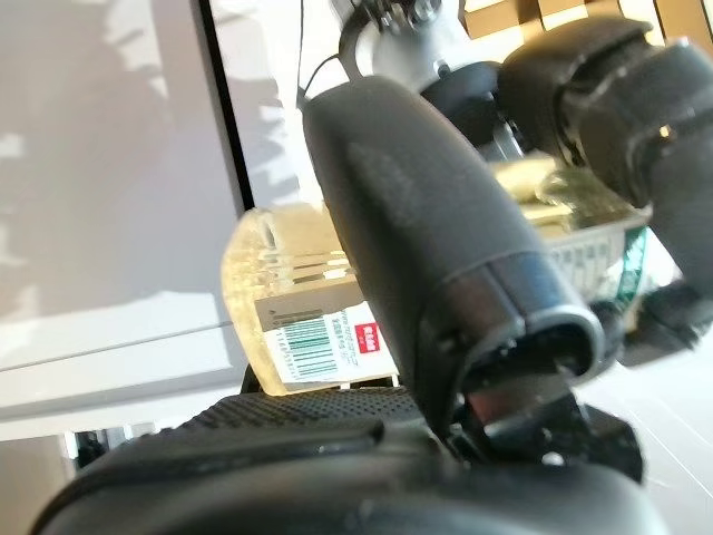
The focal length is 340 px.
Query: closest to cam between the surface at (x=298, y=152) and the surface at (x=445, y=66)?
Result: The closer one is the surface at (x=445, y=66).
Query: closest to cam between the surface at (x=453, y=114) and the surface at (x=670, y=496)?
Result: I'd say the surface at (x=453, y=114).
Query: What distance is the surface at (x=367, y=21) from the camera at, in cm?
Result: That's 16.6 centimetres.
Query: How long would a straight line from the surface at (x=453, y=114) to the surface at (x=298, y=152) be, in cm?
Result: 13.8 centimetres
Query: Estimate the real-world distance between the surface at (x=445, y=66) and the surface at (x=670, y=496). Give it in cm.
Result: 33.1 centimetres or so.
